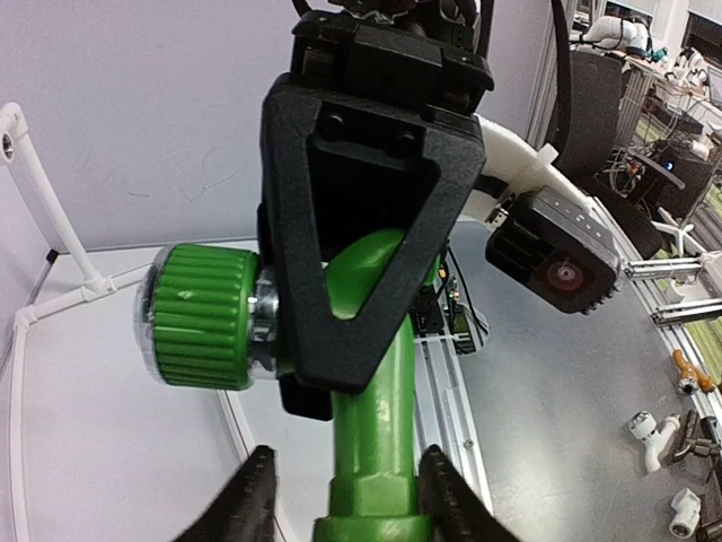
How far back from the lens is the green faucet at x=384, y=452 in m? Answer: 0.07 m
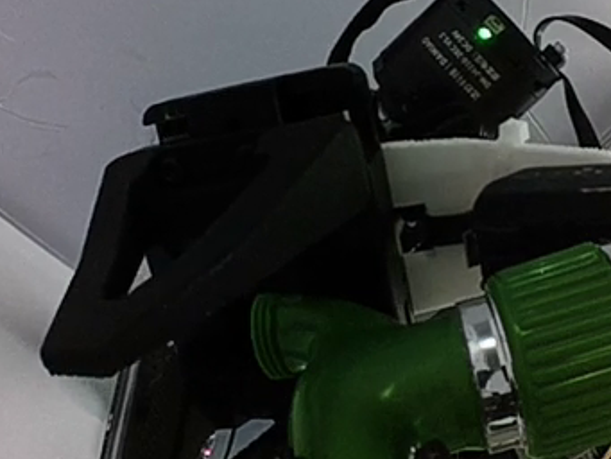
How far back from the lens is the ribbed knob at x=570, y=346 in m? Answer: 0.09 m
